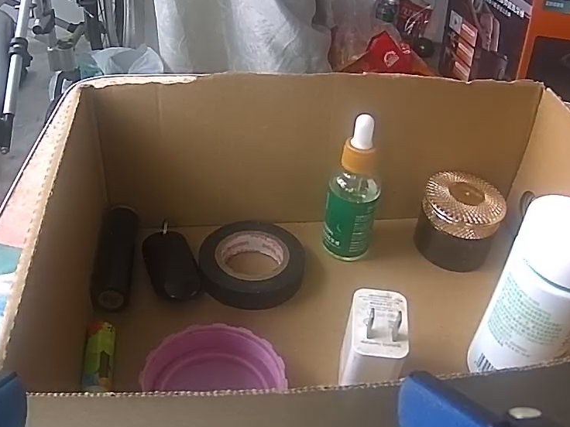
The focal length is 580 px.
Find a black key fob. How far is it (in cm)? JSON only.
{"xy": [169, 264], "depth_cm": 36.4}
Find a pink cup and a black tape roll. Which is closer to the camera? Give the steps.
Pink cup: at (214, 371), depth ~ 30.6 cm
Black tape roll: at (253, 264), depth ~ 37.3 cm
Compare the depths: 30.6 < 37.3
Closer: pink cup
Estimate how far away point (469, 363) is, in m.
0.308
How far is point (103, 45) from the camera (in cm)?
144.1
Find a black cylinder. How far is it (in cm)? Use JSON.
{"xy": [115, 268], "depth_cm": 35.3}
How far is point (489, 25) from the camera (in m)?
1.361
